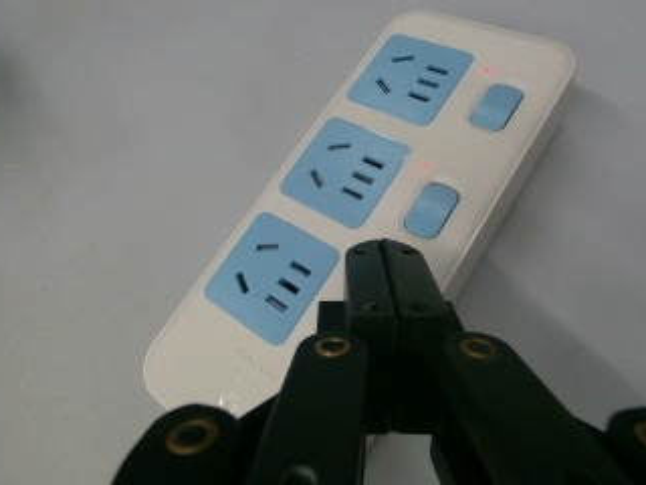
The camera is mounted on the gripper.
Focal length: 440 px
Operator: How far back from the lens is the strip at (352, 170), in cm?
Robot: 14.4
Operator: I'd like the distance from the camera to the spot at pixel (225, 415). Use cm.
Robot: 5.9
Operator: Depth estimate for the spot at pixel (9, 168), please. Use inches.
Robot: 9.8
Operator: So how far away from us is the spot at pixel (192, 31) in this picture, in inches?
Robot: 9.9
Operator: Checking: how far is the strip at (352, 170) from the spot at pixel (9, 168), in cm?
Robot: 21.5
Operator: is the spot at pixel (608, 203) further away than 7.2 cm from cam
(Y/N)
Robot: Y
